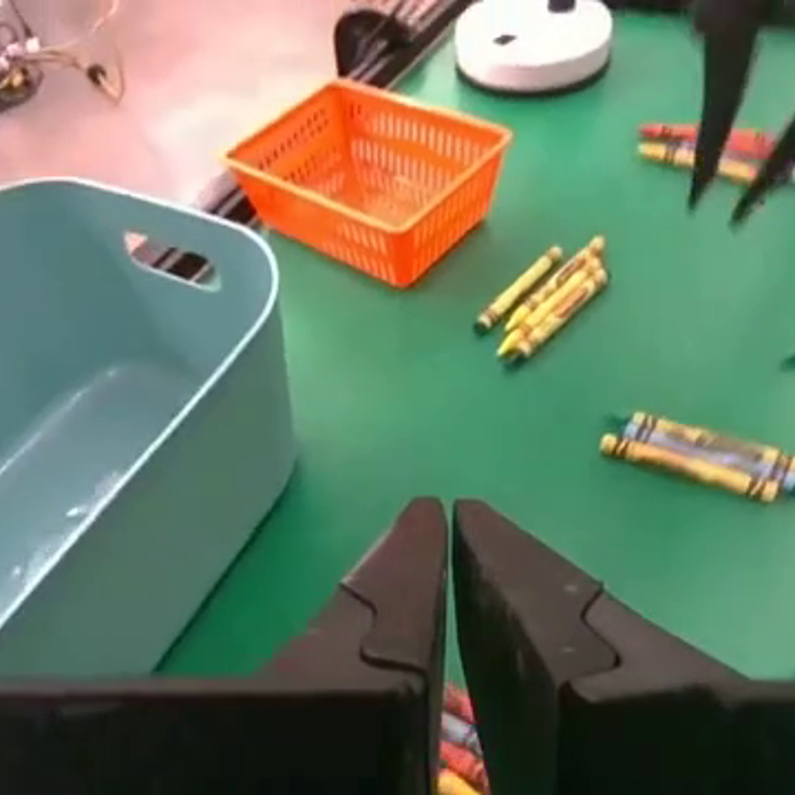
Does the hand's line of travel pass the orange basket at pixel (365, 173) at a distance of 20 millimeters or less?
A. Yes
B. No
B
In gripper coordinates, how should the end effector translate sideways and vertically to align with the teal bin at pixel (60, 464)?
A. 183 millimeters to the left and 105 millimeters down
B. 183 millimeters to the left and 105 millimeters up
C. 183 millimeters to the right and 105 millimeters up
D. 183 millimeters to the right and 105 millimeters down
A
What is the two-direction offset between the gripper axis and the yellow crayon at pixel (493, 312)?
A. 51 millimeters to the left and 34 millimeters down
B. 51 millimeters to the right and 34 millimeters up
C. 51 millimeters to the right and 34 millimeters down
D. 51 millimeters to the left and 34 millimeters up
C
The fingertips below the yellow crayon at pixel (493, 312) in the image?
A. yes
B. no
A
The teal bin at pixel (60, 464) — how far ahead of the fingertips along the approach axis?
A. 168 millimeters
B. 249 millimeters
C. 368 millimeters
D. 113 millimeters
B
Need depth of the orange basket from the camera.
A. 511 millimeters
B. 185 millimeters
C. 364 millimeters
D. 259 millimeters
A
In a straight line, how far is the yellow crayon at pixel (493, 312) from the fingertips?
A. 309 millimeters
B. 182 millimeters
A
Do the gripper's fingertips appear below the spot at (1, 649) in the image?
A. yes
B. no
B
